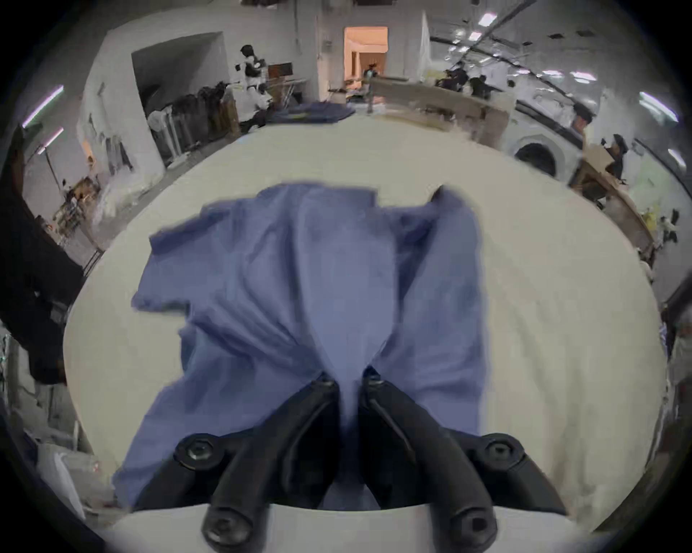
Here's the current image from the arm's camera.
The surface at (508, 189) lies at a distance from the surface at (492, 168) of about 13.3 centimeters.
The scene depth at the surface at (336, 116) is 57.7 centimeters.
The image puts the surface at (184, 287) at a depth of 18.5 centimeters.
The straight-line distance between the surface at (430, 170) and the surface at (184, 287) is 46.9 centimeters.
